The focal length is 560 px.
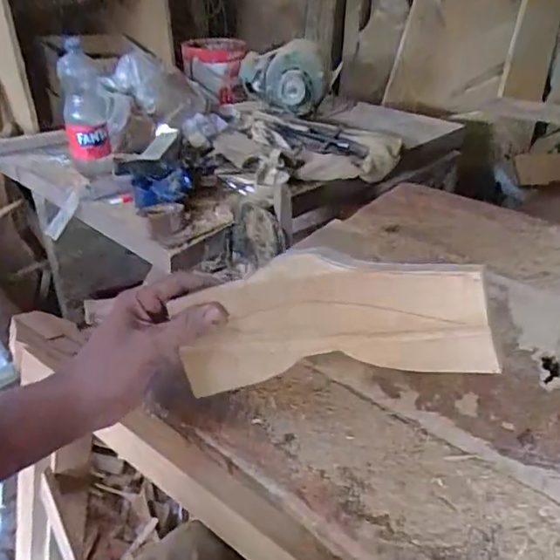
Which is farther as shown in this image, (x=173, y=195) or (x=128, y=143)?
(x=128, y=143)

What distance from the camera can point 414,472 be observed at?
42.9 cm

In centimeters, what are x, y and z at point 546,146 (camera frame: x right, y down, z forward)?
(68.8, -34.6, 145.6)

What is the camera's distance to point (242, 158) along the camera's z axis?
118.0cm

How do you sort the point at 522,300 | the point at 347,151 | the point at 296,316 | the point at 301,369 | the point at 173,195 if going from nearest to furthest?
1. the point at 296,316
2. the point at 301,369
3. the point at 522,300
4. the point at 173,195
5. the point at 347,151

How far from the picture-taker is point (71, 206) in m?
1.137

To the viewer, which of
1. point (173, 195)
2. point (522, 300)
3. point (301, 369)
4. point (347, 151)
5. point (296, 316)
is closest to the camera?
point (296, 316)

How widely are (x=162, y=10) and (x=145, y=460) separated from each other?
1.365 metres

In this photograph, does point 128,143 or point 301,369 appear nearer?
point 301,369

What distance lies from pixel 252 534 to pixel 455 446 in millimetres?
300

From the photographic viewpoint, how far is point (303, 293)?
410 mm

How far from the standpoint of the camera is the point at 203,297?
0.451 metres

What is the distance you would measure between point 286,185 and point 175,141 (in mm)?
336

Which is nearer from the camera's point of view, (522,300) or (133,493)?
(522,300)

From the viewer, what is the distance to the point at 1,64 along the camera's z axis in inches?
57.34

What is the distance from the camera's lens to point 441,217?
2.366 feet

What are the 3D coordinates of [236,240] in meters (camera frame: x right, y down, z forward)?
(-0.079, -0.072, 1.026)

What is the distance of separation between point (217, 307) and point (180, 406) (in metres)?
0.110

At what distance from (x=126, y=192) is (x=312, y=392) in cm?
70.6

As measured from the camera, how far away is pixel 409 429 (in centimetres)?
45.8

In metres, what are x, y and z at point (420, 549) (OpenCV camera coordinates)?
(0.096, 0.183, 0.384)

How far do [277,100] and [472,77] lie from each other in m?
0.586

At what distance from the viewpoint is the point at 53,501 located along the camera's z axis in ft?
2.995
